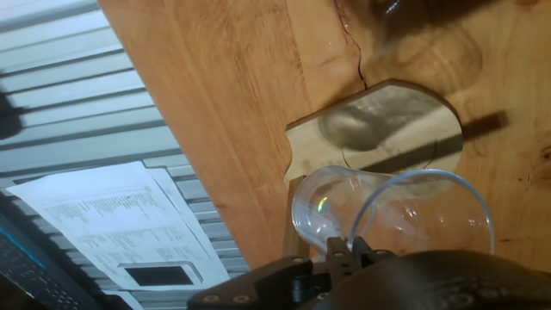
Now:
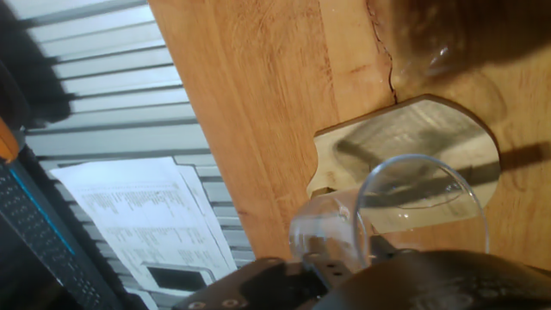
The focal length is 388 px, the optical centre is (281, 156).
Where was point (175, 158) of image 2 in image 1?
[144, 161]
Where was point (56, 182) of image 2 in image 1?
[14, 199]
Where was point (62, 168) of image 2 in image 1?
[19, 184]
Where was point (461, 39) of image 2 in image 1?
[424, 26]
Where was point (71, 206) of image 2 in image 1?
[35, 220]
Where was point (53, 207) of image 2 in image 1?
[14, 223]
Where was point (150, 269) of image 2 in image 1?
[128, 269]
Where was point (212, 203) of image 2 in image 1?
[187, 201]
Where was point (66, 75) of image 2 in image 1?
[13, 88]
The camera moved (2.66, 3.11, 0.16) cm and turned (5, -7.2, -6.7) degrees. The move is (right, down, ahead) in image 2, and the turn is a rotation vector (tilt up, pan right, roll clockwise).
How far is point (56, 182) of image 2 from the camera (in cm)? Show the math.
Match in image 1: (14, 199)
Lens distortion: small
Without the rotation = (14, 199) rotated by (-5, 7.2, 6.7) degrees = (73, 202)
Disparity in y = 202 - 182 = 20 px
Pixels from centre = 202 - 156 = 46 px
Depth = (focal length * move down - pixels from centre * move ahead) / disparity = (388 * 3.11 - 46 * 0.16) / 20 = (1206.68 - 7.36) / 20 = 1199.32 / 20 = 60.0 cm
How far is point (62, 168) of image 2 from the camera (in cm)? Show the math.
Match in image 1: (19, 184)
Lens distortion: small
Without the rotation = (19, 184) rotated by (-5, 7.2, 6.7) degrees = (80, 189)
Disparity in y = 189 - 168 = 21 px
Pixels from centre = 189 - 156 = 33 px
Depth = (focal length * move down - pixels from centre * move ahead) / disparity = (388 * 3.11 - 33 * 0.16) / 21 = (1206.68 - 5.28) / 21 = 1201.4 / 21 = 57.2 cm
